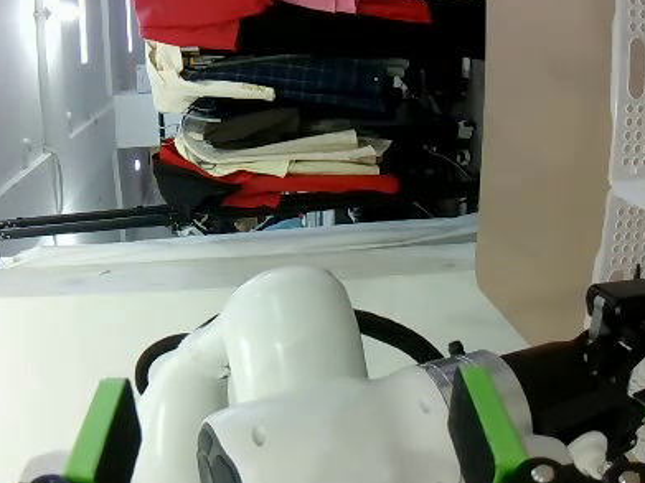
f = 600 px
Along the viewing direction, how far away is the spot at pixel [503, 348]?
approximately 213.7 cm
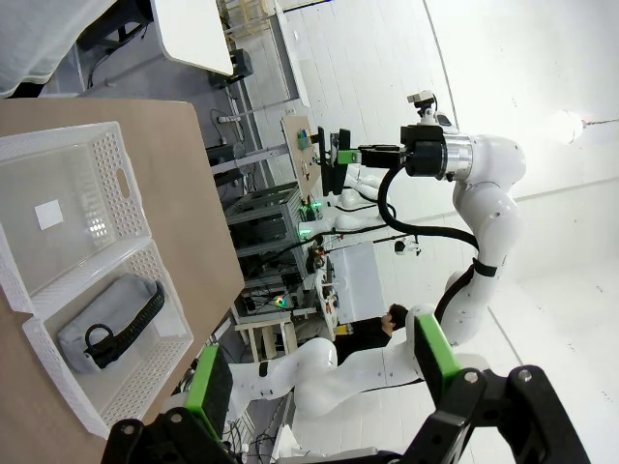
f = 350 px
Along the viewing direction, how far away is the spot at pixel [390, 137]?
approximately 390.5 cm
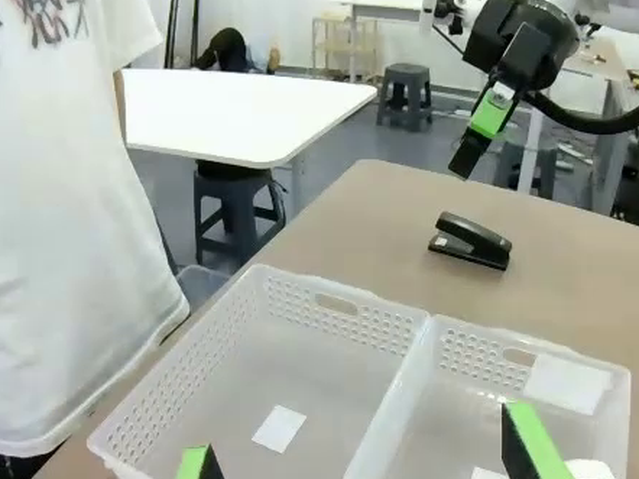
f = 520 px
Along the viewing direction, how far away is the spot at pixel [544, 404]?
approximately 50.1 cm
